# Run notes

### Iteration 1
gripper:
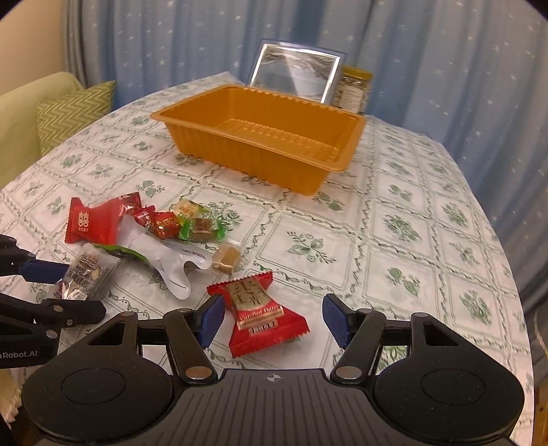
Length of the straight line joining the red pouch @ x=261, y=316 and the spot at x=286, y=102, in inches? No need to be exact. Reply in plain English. Somewhere around 15 inches.
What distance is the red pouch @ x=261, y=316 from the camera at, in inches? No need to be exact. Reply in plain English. Estimated at 6 inches.
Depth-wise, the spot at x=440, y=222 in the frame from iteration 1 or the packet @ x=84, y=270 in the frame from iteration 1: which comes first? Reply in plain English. Looks like the packet @ x=84, y=270 in the frame from iteration 1.

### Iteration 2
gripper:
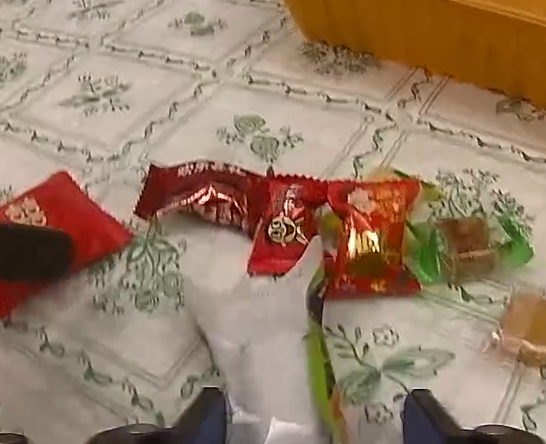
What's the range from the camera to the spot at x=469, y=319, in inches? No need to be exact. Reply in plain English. 8 inches, roughly.
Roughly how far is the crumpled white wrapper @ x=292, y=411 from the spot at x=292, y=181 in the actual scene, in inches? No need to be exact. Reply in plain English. Best guess: 4 inches.
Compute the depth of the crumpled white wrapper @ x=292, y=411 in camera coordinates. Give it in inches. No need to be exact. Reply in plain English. Its depth is about 5 inches.
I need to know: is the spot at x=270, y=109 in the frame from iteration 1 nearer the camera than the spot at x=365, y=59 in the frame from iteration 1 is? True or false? true

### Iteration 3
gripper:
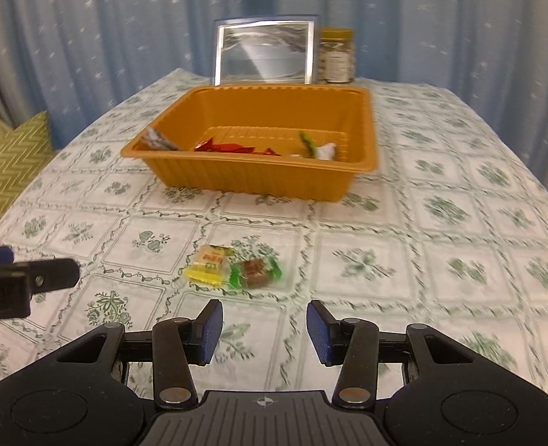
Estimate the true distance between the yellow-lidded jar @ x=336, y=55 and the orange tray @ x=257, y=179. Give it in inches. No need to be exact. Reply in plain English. About 16 inches apart.
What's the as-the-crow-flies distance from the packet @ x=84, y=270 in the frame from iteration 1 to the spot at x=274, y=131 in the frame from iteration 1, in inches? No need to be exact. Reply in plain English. 15 inches or so.
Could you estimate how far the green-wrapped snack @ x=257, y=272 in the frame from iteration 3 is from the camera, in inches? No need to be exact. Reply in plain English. 9 inches or so.
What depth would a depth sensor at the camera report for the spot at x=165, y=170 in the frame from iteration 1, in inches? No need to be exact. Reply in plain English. Roughly 12 inches from the viewpoint.
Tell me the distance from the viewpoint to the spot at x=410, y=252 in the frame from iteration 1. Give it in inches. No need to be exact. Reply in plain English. I'd say 10 inches.
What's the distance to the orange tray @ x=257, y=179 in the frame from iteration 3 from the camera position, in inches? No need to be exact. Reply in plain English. It's roughly 12 inches from the lens.
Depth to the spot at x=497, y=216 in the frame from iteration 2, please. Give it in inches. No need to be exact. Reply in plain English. The spot at x=497, y=216 in the frame from iteration 2 sits about 9 inches away.
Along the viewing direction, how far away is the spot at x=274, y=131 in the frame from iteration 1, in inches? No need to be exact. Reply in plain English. Its depth is about 17 inches.
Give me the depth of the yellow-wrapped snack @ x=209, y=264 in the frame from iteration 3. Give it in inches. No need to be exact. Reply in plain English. The yellow-wrapped snack @ x=209, y=264 in the frame from iteration 3 sits about 10 inches away.
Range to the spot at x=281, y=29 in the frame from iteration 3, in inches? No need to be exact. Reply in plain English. I'd estimate 20 inches.
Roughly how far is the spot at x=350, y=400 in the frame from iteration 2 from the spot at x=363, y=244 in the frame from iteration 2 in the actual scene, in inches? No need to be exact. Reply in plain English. Just about 2 inches.
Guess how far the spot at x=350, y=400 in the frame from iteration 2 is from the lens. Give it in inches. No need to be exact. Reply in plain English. Somewhere near 7 inches.
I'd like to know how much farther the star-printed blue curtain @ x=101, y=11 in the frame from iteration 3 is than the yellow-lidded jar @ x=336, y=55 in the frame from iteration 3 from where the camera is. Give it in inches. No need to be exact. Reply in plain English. About 5 inches further away.
